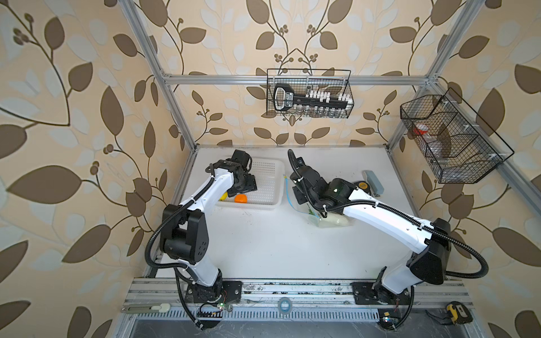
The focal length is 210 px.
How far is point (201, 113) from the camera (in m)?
1.097
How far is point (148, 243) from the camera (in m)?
0.408
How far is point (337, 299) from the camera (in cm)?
74.5
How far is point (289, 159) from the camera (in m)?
0.551
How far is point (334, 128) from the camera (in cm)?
117.5
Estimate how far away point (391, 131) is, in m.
1.178
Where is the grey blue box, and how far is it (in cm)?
(376, 184), 98.9 cm
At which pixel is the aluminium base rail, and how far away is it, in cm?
(318, 300), 74.5 cm
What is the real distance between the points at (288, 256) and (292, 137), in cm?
66.0
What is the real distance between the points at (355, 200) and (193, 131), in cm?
100.7
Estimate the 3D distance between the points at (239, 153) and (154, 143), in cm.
45.3
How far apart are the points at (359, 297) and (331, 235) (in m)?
0.234
